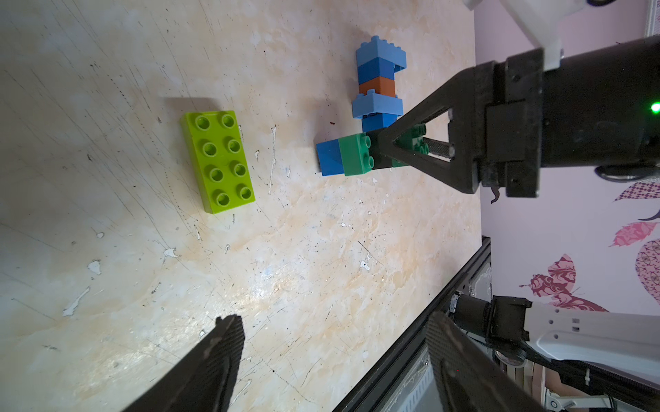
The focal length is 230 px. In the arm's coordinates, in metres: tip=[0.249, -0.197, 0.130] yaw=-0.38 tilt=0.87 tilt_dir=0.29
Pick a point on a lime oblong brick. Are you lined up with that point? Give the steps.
Lime oblong brick: at (219, 160)
Where the gripper would land if it went straight down: (231, 269)
Error right in the image ≈ -0.015 m
Error up in the image ≈ 0.076 m
Image right, in the arm's axes = (cos(yaw), sin(yaw)) = (cos(-0.38), sin(-0.38)) = (0.929, -0.371)
Image up, in the arm's axes = (-sin(yaw), cos(yaw)) = (0.371, 0.929)
Move = error right · image right + error up · image up = -0.015 · (0.929, -0.371) + 0.076 · (0.371, 0.929) = (0.014, 0.076) m
New position = tip + move = (0.249, -0.197) + (0.014, 0.076) = (0.263, -0.121) m
Distance to move = √(0.014² + 0.076²) = 0.077 m
Lined up (within 0.02 m)? 0.077 ≥ 0.02, so no
